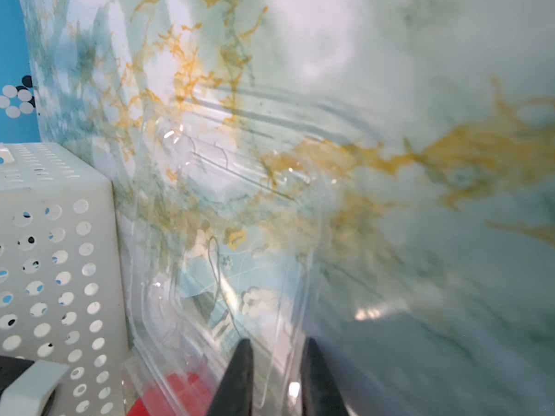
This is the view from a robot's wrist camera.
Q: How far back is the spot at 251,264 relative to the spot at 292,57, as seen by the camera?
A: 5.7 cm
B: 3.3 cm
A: B
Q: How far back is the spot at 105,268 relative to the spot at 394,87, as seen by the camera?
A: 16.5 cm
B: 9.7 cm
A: A
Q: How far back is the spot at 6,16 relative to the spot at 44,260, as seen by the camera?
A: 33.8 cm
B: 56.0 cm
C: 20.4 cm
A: C
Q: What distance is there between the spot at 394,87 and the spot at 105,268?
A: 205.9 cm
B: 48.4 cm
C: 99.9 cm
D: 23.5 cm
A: D
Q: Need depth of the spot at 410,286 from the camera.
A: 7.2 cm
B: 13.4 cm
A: A
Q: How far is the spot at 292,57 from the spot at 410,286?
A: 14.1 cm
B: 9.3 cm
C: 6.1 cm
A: C
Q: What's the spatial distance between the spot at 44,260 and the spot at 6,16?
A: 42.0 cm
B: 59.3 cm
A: A
